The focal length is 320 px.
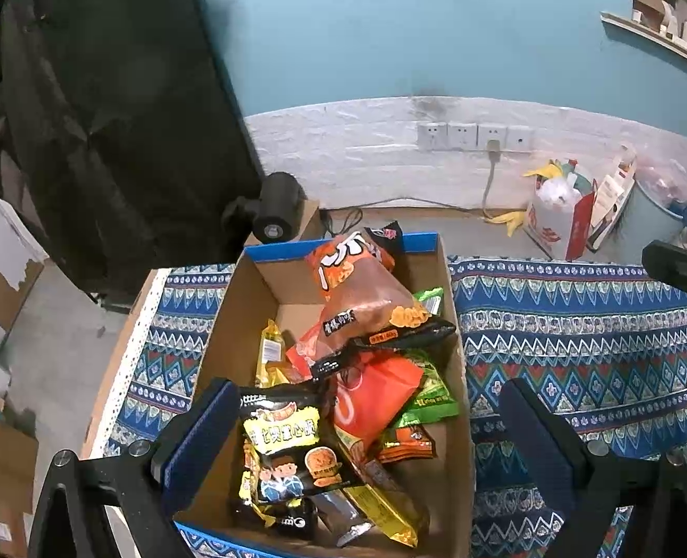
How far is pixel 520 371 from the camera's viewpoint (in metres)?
0.302

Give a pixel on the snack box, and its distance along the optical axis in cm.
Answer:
[454, 354], 24.0 cm

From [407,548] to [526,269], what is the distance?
362 mm

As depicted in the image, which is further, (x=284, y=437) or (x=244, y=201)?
(x=244, y=201)

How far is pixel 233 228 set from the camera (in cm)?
87.9

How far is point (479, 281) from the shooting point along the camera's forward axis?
37.7 cm

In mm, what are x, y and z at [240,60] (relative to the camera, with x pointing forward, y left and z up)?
(703, 297, 604)

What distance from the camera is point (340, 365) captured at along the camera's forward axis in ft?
0.715

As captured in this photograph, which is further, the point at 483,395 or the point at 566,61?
the point at 566,61

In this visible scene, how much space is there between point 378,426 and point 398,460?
0.063 m

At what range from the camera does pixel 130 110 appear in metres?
0.457

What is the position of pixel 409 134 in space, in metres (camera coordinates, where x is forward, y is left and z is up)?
(0.827, -0.179, 0.410)

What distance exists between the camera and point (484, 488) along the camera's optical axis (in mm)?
231

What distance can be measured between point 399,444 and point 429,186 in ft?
2.785

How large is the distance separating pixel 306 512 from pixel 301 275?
270mm

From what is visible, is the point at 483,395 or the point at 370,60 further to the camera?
the point at 370,60

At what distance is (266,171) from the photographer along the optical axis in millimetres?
1002

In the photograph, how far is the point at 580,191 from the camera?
64.6 cm
